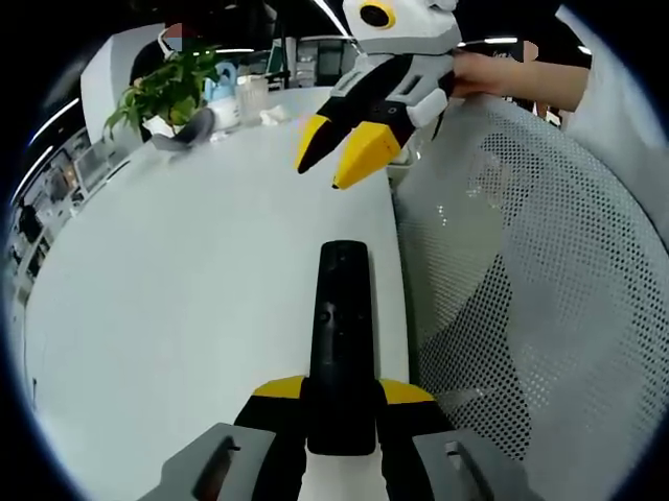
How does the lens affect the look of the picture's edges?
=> Fisheye distortion with dark, rounded corners.
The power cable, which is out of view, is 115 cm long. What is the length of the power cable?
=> 115 cm
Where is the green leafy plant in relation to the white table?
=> The plant is at the far end of the white table.
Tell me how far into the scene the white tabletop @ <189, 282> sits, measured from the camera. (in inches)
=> Approximately 6.4 inches.
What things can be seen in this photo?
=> A white table, a long black object held in a gripper, a second gripper with yellow tips, a green plant, a perforated light-coloured surface and part of a person's arm.
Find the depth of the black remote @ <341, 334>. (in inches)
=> Approximately 4.7 inches.
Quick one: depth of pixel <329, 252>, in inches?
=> Approximately 6.2 inches.
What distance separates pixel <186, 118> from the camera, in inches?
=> Approximately 14.0 inches.
